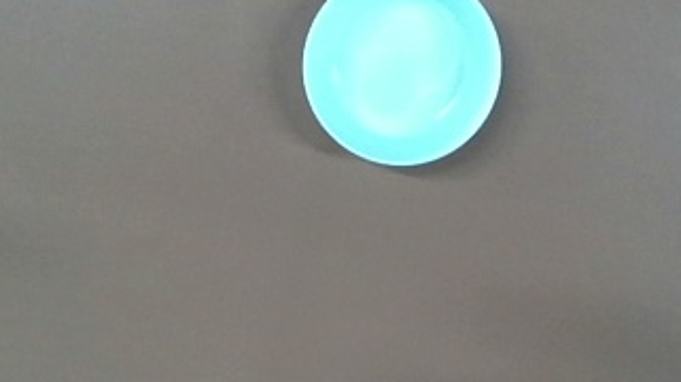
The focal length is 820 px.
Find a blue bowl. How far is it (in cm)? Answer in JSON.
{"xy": [399, 51], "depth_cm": 53.3}
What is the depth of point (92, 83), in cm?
54.8
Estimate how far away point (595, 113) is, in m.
0.538
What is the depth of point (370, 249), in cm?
55.9
